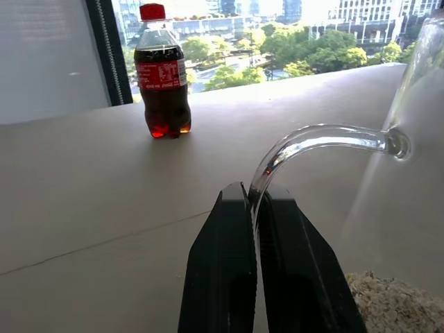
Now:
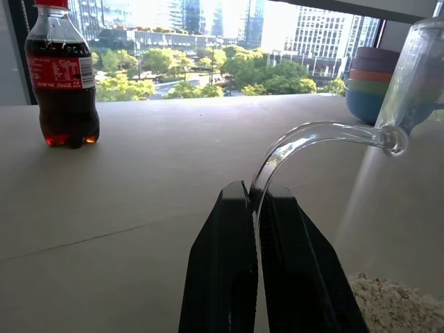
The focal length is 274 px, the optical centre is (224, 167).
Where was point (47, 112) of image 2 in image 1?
[152, 110]
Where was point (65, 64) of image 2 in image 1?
[168, 67]
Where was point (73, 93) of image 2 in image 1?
[172, 91]
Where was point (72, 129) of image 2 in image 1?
[172, 122]
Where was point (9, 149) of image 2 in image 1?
[124, 144]
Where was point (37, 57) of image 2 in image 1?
[146, 64]
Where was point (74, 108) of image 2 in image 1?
[174, 104]
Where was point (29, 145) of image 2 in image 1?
[137, 139]
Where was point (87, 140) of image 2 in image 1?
[182, 131]
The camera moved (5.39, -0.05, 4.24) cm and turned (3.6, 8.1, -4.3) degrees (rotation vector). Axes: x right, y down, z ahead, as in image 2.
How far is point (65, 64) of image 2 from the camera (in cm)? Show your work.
Same point in image 1: (168, 67)
Lens distortion: small
Corrected for the turn = (168, 67) rotated by (-3.6, -8.1, 4.3) degrees = (135, 77)
Shift in x = 135 − 65 = 70 px
Pixels from centre = 135 − 224 = -89 px
Depth = (focal length × move right − pixels from centre × move ahead) / shift = (274 × 5.39 − (-89) × 4.24) / 70 = (1476.86 − (-377.36)) / 70 = 1854.22 / 70 = 26.5 cm
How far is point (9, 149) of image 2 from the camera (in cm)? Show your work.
Same point in image 1: (124, 144)
Lens distortion: too large to triangulate
Estimated depth ≈ 28.2 cm
